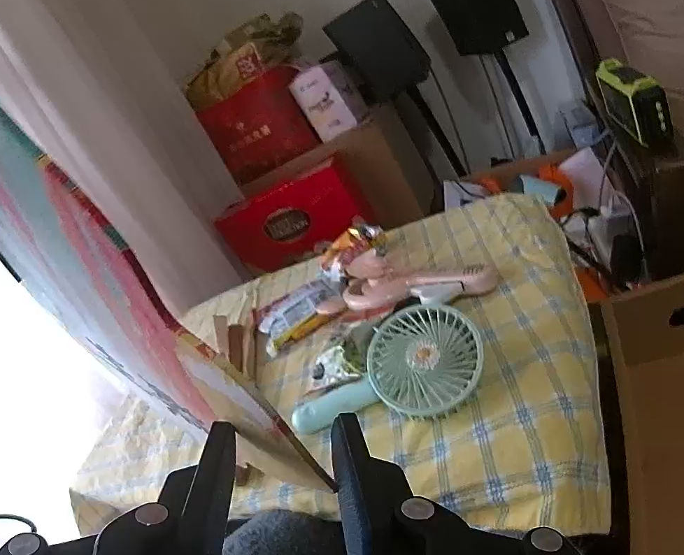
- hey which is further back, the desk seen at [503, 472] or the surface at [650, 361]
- the surface at [650, 361]
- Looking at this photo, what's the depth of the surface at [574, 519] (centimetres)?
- 18.5 centimetres
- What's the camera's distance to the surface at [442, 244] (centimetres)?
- 47.9 centimetres
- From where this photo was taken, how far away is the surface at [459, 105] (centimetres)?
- 112.7 centimetres
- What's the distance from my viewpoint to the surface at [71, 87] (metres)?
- 0.650 metres
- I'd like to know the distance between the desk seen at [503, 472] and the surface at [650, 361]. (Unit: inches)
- 13.8 inches
